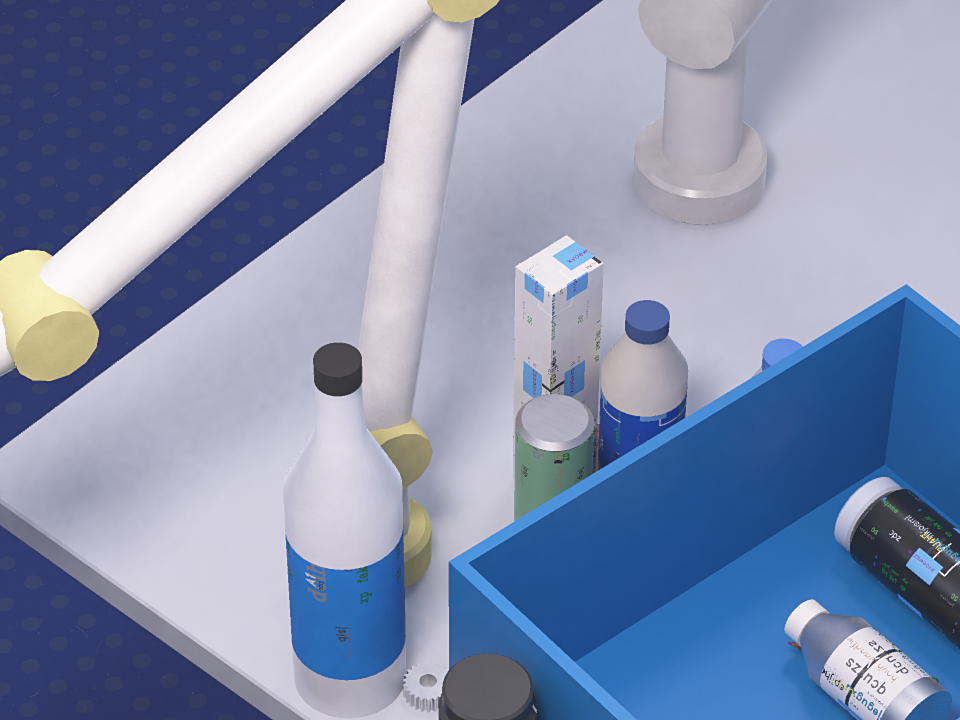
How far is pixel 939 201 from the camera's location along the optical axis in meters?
2.599

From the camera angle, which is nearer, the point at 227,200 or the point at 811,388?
the point at 811,388

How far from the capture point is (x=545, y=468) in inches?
88.37

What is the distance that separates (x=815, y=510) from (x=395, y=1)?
578mm

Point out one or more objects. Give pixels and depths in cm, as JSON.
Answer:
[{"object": "jar", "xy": [906, 550], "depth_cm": 226.6}, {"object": "bottle", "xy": [345, 552], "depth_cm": 212.0}]

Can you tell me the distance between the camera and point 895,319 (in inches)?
90.05

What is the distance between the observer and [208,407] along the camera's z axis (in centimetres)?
244.1

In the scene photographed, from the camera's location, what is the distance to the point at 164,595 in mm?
2314

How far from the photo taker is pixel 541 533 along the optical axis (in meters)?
2.146

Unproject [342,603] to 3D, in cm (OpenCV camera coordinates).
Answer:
(-8.8, 15.6, 215.4)

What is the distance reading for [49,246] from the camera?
3.763 meters

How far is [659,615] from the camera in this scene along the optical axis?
7.537 ft

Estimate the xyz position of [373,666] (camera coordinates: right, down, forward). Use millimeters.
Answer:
(-70, 201, 2206)

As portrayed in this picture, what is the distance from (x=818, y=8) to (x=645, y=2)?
346 mm

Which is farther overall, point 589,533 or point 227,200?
point 227,200

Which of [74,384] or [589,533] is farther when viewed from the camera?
[74,384]

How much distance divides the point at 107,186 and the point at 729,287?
144.7cm

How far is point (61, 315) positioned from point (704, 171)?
2.401 ft
